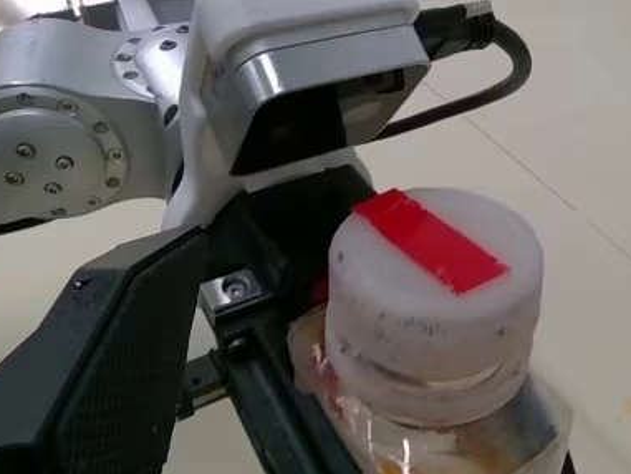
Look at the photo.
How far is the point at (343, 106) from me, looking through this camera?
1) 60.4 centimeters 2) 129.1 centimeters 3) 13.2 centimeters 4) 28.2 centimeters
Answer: 3) 13.2 centimeters
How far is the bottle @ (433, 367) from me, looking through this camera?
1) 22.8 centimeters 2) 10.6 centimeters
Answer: 2) 10.6 centimeters
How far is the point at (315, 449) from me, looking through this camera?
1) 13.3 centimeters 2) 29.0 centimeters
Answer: 1) 13.3 centimeters
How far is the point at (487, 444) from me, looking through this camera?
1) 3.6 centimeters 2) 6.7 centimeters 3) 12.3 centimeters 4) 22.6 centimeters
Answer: 3) 12.3 centimeters
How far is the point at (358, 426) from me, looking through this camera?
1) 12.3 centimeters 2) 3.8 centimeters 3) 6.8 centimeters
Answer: 1) 12.3 centimeters
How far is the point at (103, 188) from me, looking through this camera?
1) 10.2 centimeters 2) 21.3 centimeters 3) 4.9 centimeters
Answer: 2) 21.3 centimeters
